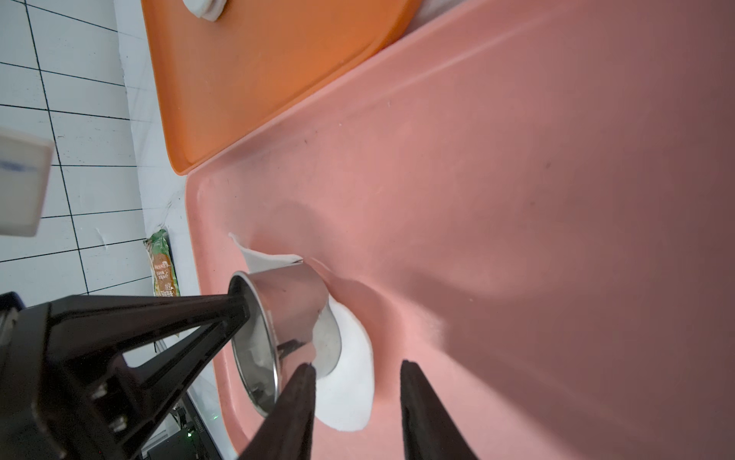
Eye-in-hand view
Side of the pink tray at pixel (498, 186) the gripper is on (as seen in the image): left
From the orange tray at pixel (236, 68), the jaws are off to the right as seen in the photo.
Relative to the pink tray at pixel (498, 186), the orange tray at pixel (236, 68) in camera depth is farther.
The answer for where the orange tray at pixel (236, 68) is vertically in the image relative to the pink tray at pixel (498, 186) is up.
